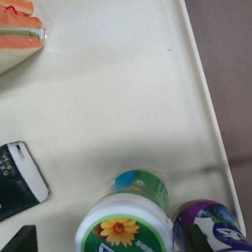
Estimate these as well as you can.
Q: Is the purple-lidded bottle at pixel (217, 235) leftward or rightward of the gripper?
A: right
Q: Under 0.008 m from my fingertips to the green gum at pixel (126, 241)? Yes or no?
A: no
